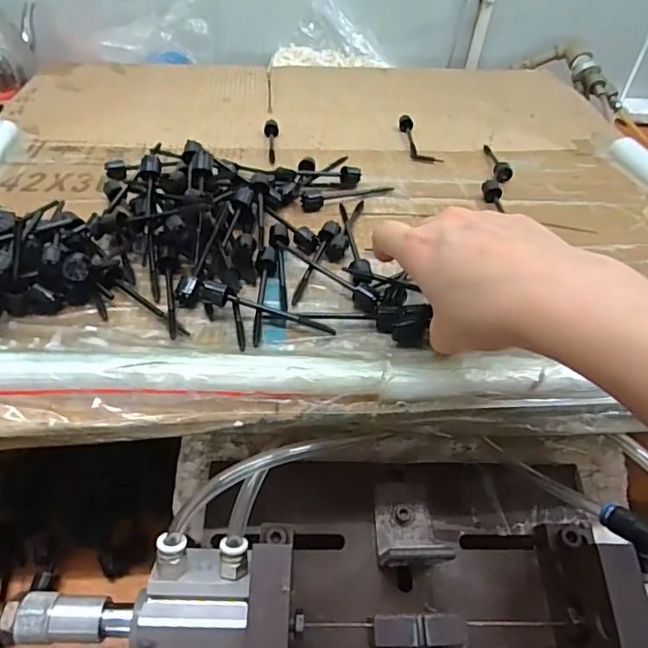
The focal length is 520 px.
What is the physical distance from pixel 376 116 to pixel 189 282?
383 millimetres

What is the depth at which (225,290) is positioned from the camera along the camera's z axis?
31.8cm

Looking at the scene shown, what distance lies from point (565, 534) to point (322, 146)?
0.408 metres

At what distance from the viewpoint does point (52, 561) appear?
340 millimetres

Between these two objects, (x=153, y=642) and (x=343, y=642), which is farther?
(x=343, y=642)

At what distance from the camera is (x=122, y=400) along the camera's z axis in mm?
274

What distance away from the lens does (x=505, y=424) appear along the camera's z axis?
0.952 ft

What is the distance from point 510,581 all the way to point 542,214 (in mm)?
292

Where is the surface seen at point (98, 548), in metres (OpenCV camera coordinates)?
(-0.152, 0.151, 0.348)

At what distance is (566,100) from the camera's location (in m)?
0.671

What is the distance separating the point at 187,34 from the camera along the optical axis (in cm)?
79.2

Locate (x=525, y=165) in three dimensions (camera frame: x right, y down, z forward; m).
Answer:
(0.202, -0.159, 0.517)

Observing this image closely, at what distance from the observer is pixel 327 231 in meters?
0.383

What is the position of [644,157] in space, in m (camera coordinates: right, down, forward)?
(0.325, -0.169, 0.524)

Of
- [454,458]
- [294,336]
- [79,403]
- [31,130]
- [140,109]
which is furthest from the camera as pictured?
[140,109]

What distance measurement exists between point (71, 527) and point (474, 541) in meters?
0.269

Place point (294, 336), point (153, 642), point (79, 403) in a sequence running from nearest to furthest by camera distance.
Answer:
point (153, 642), point (79, 403), point (294, 336)

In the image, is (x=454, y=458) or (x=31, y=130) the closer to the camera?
(x=454, y=458)

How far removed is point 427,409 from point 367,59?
793 millimetres

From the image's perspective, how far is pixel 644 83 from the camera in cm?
100.0

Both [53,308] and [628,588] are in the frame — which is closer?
[628,588]

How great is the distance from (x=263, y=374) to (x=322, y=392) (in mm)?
33

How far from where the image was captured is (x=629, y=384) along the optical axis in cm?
18.7
